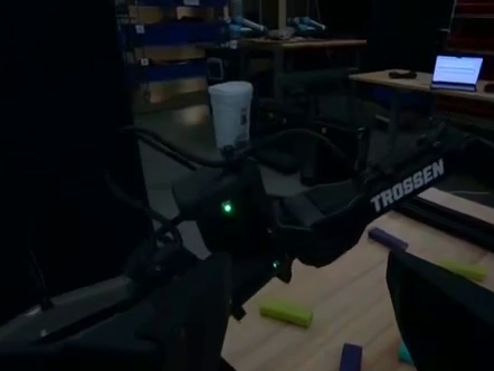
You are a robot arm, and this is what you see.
Q1. A crop window is centered on the small purple block at (350, 364). To re-center it on the green block at (275, 308), which way should it slide, left or right?
A1. Left.

Q2. Would the small purple block at (350, 364) survive a crop that discards everything to the left of the gripper?
A2. Yes.

